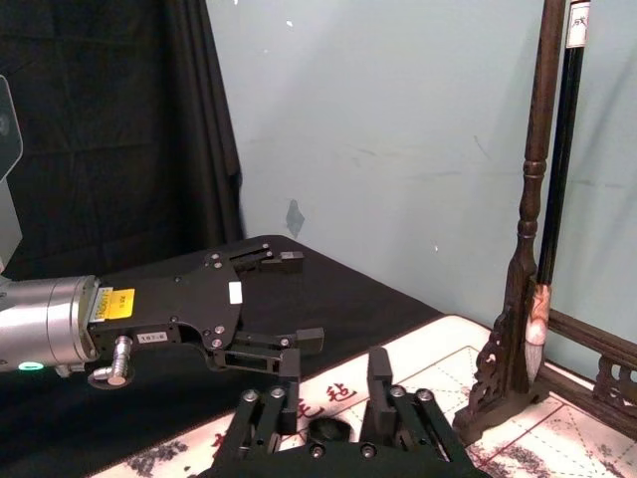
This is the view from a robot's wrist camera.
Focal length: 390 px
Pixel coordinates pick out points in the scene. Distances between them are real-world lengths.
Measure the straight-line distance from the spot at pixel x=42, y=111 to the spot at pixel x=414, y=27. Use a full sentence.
Taking depth into account, the spot at pixel x=42, y=111 and the spot at pixel x=414, y=27 are 651 millimeters apart.
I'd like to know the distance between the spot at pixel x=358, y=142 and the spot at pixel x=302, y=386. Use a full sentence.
The 3D distance between the spot at pixel x=358, y=142 and the spot at pixel x=302, y=386 comes to 321 millimeters.
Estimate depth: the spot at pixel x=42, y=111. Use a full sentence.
Relative to the camera, the spot at pixel x=42, y=111 sits at a depth of 688 millimeters.
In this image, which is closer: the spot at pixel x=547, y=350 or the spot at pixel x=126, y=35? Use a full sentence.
Weighing the spot at pixel x=547, y=350 against the spot at pixel x=126, y=35 for camera distance, the nearer is the spot at pixel x=547, y=350.
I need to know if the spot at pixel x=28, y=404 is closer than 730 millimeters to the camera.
yes
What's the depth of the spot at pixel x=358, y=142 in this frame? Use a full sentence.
The distance between the lens and the spot at pixel x=358, y=142 is 528 millimeters.
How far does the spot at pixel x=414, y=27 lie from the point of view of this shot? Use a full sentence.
The spot at pixel x=414, y=27 is at a depth of 414 millimeters.
